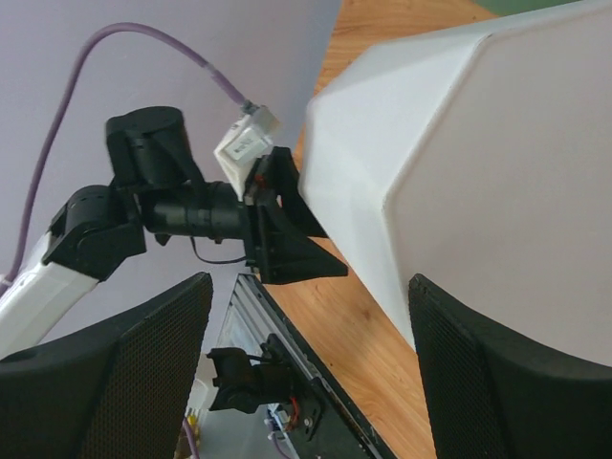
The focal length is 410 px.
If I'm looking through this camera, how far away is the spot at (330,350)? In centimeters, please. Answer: Around 62.4 cm.
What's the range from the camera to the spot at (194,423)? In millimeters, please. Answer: Around 1035 mm.
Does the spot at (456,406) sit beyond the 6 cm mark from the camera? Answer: Yes.
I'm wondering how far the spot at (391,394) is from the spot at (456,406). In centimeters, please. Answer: Around 45.1 cm.
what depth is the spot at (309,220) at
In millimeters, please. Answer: Around 446 mm.
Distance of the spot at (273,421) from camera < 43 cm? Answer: No.
